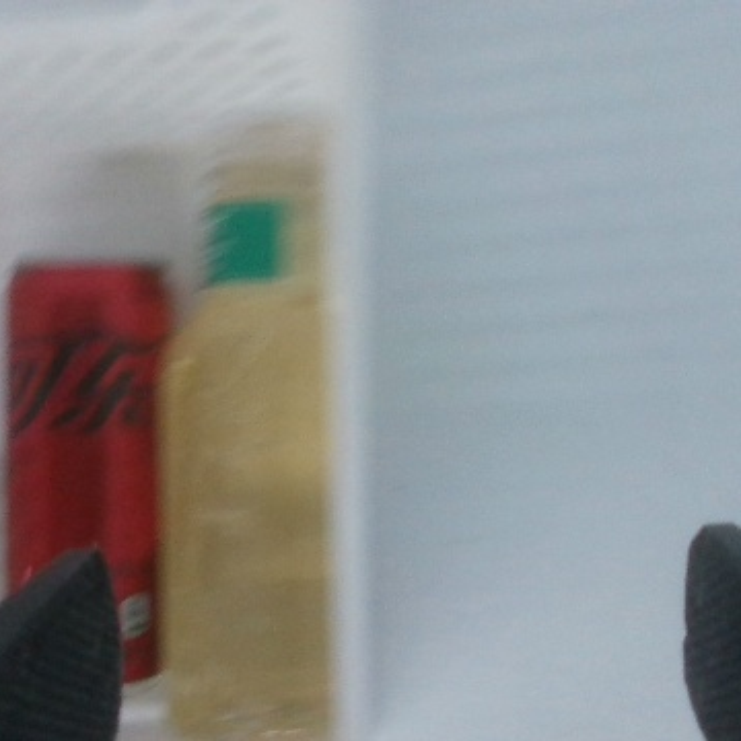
L/R offset to the red soda can at pixel <91, 484>: left: 0.097m
the red soda can at pixel <91, 484> distance along gripper axis: 0.169m
